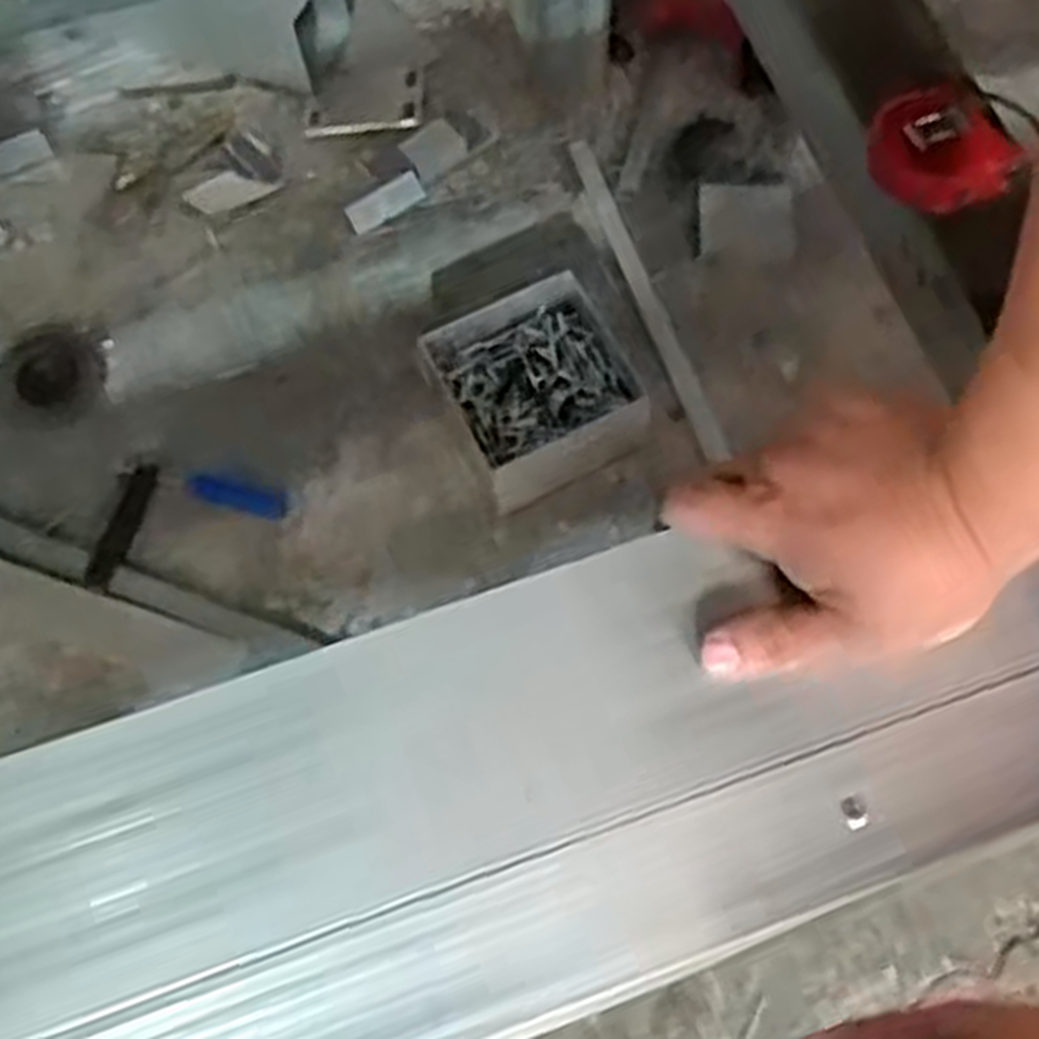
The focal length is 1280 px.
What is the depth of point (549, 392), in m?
1.111
